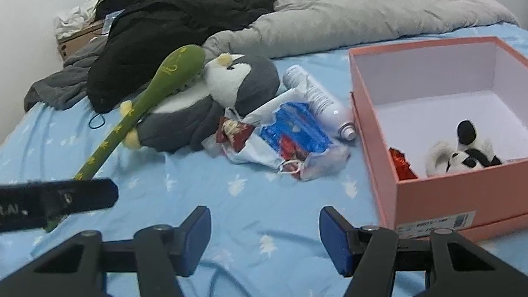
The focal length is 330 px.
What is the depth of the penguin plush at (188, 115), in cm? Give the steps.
True size: about 27.9 cm
Opposite edges: (146, 146), (268, 60)
Size in the image = sqrt((268 - 146)^2 + (146 - 60)^2) = 149 px
Depth = focal length * true size / size in the image = 330 * 27.9 / 149 = 61.8 cm
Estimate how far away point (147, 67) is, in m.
0.77
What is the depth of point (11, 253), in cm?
42.2
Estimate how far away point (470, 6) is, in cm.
83.2
